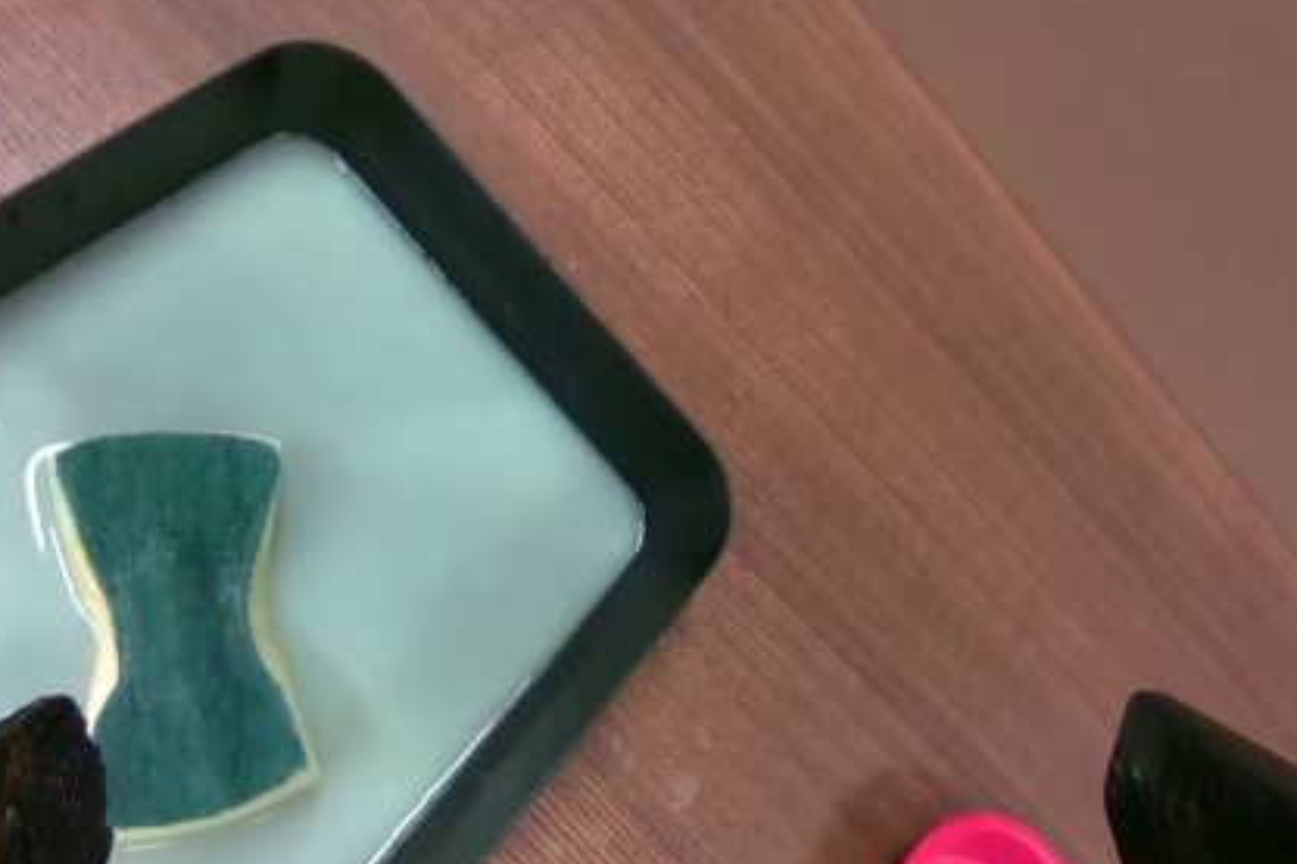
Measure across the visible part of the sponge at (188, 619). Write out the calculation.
True size ≈ 8.8 cm
Opposite edges: (147, 433), (231, 814)
Size in pixels = √((231 - 147)² + (814 - 433)²) = 390 px
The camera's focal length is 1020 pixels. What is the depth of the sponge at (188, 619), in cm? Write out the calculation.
Depth = focal length × true size / size in pixels = 1020 × 8.8 / 390 = 23.0 cm
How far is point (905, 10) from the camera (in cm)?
44.6
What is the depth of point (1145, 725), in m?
0.090
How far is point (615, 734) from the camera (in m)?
0.304
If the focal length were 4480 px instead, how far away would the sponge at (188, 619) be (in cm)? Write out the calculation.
Depth = focal length × true size / size in pixels = 4480 × 8.8 / 390 = 101.1 cm
